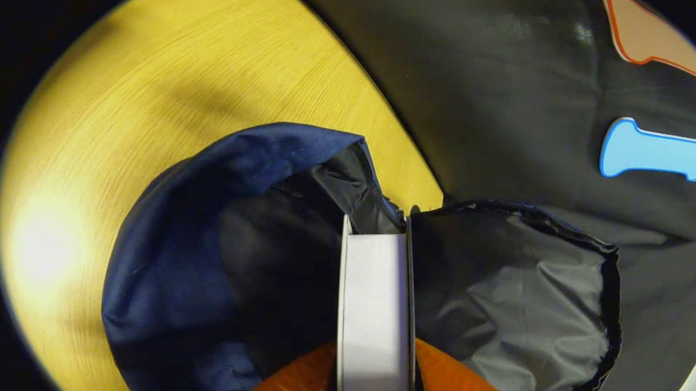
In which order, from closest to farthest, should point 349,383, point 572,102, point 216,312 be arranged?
point 349,383 < point 216,312 < point 572,102

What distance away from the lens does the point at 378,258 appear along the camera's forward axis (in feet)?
0.43

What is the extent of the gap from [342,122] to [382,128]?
9.6 cm

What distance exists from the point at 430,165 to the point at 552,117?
0.888 ft

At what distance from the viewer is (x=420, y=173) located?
1.579ft

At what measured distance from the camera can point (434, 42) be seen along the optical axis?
25.1 cm

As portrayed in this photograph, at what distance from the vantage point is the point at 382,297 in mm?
117

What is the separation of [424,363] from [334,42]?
377 mm

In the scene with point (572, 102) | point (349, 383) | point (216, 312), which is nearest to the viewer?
point (349, 383)

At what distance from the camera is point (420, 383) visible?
8.2 cm

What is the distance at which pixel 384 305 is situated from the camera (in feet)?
0.37

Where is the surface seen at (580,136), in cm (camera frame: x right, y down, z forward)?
(33.4, -12.0, 26.2)

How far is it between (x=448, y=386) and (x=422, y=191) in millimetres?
433

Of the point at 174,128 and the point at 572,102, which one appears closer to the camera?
the point at 174,128

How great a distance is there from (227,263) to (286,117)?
151mm

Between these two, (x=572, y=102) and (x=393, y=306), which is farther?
(x=572, y=102)

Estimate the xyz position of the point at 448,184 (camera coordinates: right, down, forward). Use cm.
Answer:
(21.7, -3.1, 53.8)

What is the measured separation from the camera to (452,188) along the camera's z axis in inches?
21.30

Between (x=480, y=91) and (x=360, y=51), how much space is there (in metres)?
0.17

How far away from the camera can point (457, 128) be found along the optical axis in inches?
14.88

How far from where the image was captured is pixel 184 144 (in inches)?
5.90

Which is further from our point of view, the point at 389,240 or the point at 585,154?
the point at 585,154

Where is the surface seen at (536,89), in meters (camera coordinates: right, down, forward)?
(0.229, -0.168, 0.244)
